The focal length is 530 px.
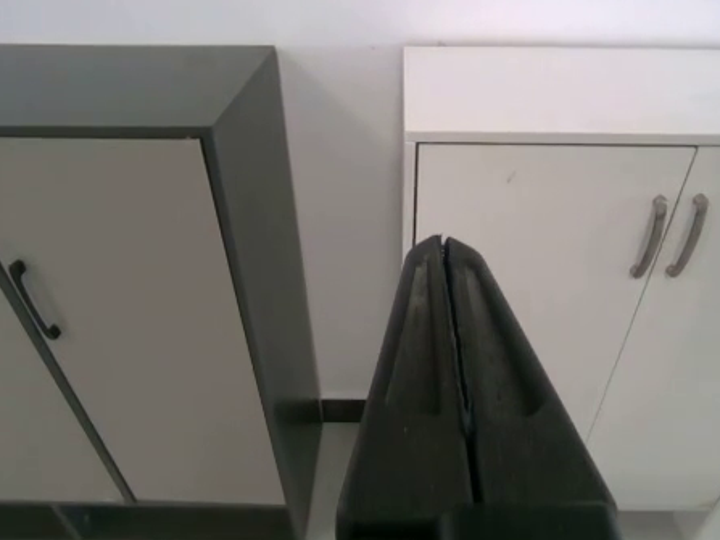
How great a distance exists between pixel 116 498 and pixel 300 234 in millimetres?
500

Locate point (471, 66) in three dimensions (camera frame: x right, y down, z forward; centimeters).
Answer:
(12.3, -22.3, 58.5)

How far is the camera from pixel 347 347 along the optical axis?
99.5 centimetres

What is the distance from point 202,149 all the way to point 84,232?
16.2 cm

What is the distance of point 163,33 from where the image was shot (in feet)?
2.232

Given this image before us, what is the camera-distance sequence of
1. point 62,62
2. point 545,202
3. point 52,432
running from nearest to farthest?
point 545,202, point 62,62, point 52,432

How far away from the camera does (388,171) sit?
2.536 feet

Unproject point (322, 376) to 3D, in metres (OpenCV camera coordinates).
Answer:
(-0.070, 0.205, 1.045)

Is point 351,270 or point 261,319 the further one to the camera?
point 351,270

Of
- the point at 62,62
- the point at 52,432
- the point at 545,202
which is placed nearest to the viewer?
the point at 545,202

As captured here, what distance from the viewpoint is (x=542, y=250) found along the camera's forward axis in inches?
20.02

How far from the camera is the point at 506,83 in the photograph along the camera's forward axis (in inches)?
21.11

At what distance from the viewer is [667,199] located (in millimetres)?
466

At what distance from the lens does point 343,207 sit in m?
0.812

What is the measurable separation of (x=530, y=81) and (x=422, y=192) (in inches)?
7.24

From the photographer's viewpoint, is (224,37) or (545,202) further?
(224,37)

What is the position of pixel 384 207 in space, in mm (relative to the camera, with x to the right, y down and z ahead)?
(37, -95, 807)

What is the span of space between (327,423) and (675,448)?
2.132 ft

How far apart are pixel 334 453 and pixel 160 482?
0.343 metres

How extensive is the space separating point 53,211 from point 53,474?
499 millimetres

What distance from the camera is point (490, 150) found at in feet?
1.468

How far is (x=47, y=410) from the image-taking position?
2.387 ft

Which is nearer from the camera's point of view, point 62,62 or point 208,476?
point 62,62
